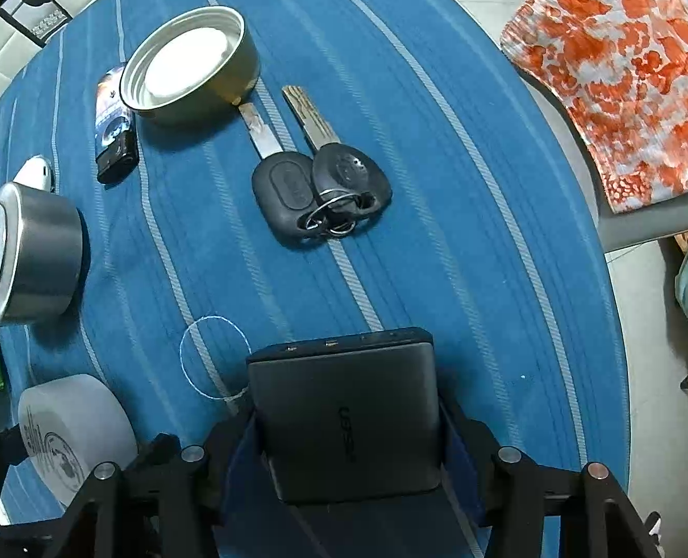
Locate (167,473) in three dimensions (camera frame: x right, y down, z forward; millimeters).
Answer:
(-44, 46, 58)

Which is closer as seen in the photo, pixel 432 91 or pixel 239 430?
pixel 239 430

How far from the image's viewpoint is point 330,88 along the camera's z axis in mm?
121

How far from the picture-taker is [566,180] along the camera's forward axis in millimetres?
114

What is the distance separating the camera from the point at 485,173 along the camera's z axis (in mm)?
115

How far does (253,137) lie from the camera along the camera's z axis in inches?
4.74

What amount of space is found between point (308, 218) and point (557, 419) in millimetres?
134

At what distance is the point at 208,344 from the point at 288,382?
4.8 centimetres

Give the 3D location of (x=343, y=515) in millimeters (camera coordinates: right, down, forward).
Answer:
(-1, 102, 111)

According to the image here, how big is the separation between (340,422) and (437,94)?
13.3 centimetres

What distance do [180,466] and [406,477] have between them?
0.07m

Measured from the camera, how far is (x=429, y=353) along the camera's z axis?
3.52 inches

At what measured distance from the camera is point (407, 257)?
0.380 feet

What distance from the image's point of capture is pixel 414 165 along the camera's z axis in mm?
117

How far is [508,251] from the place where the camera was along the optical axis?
4.48 inches

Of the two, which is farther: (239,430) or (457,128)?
(457,128)

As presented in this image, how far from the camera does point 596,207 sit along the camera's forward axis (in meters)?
0.39

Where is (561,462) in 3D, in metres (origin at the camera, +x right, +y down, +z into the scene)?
(0.104, 0.085, 0.107)

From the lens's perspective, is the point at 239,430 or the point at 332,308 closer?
the point at 239,430

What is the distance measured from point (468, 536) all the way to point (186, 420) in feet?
0.47
